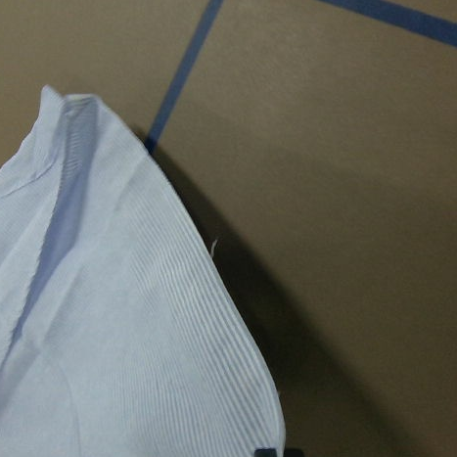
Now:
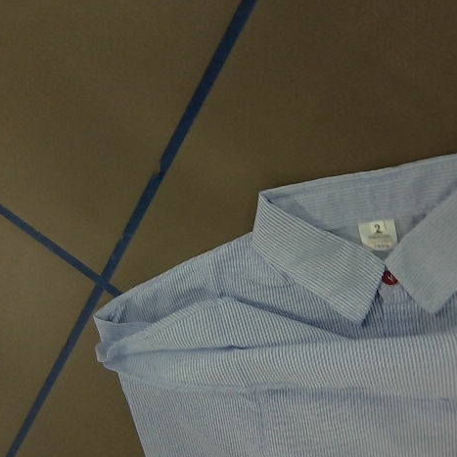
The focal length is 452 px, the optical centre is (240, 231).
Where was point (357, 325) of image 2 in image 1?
out of view
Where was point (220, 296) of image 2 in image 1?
out of view
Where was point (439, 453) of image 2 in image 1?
out of view
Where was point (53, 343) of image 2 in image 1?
out of view
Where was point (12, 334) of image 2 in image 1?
out of view
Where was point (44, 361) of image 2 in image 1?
out of view
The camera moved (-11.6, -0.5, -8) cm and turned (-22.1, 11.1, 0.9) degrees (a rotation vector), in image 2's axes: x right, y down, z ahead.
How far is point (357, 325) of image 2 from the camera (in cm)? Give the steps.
Match in image 1: out of view, so can't triangulate
Depth ≈ 35.2 cm
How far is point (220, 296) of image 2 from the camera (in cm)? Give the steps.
Match in image 1: out of view, so can't triangulate
Depth ≈ 38.4 cm
